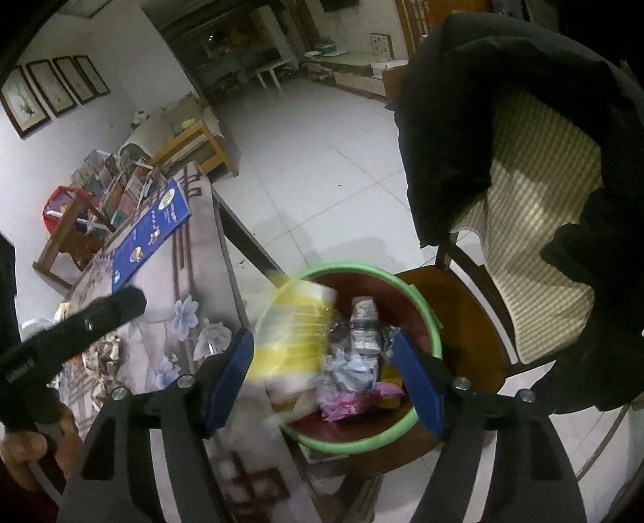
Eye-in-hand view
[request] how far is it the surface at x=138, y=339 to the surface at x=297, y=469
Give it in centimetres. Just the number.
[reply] 30.6
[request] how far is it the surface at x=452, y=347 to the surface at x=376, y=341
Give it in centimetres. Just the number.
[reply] 23.2
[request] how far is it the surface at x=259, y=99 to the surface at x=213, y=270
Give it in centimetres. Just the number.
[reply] 393.7
